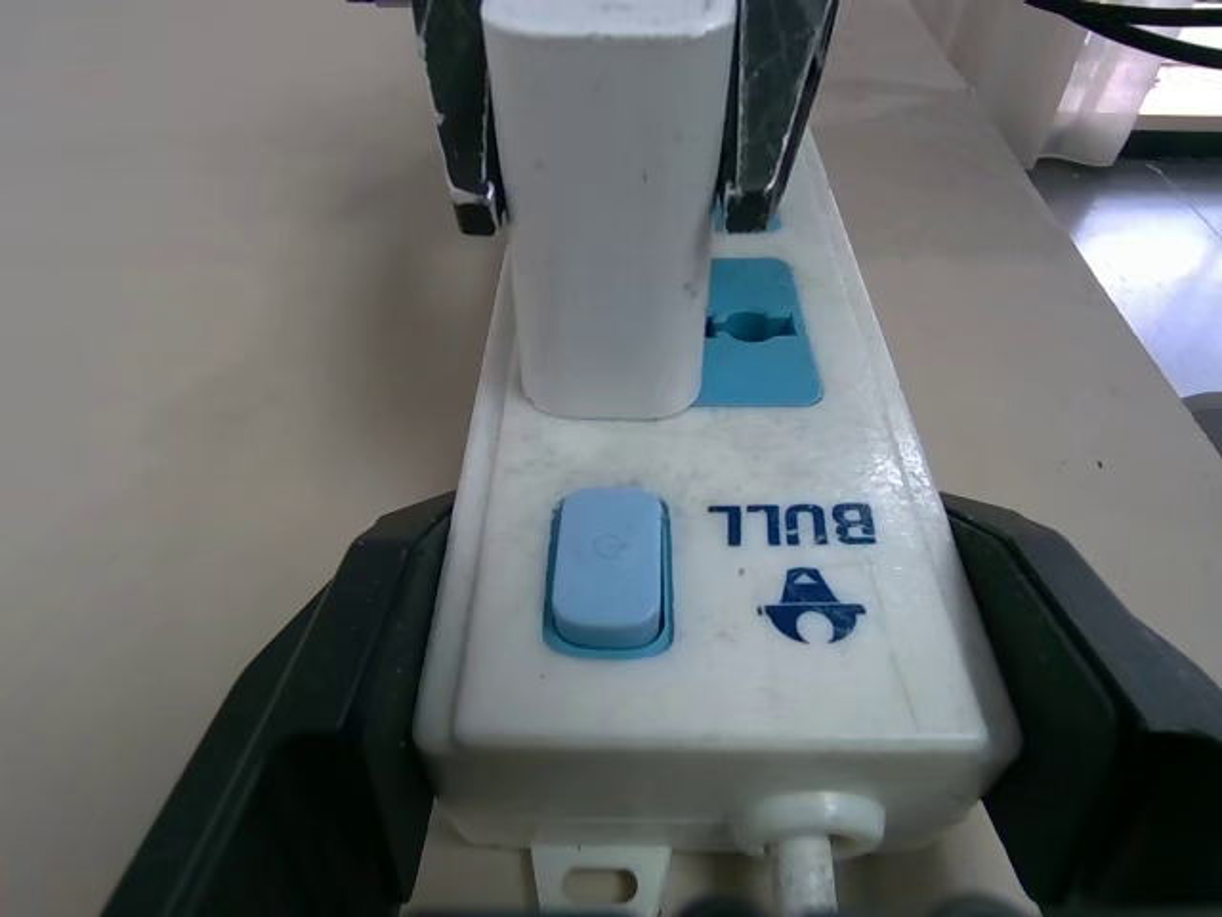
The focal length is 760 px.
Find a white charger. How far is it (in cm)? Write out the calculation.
Position in the image: (606, 213)
Edges: (508, 210), (711, 210)
Size in the image = 711 - 508 = 203 px
Real size ≈ 2.1 cm
Distance from the camera = focal length × real size / size in the image = 760 × 2.1 / 203 = 7.9 cm
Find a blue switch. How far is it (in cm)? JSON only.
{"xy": [606, 570], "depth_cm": 7.7}
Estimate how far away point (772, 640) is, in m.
0.08
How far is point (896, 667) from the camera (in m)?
0.07
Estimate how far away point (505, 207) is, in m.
0.08
